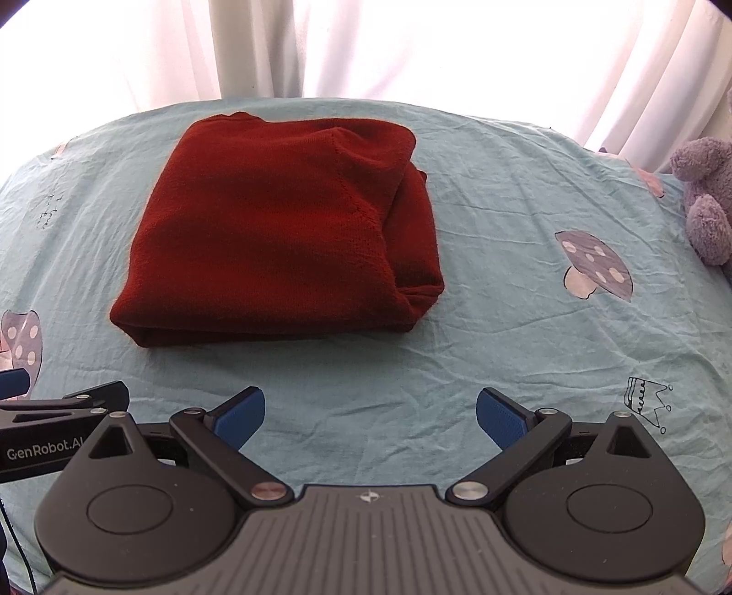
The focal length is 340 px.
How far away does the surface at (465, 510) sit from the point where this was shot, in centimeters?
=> Around 5.1 centimeters.
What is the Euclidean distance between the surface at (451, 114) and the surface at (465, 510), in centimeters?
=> Around 46.5 centimeters.
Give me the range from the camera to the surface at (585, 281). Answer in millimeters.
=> Around 268 millimeters.
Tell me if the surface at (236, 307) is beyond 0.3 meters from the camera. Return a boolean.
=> False
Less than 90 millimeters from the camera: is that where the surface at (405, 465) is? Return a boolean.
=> False
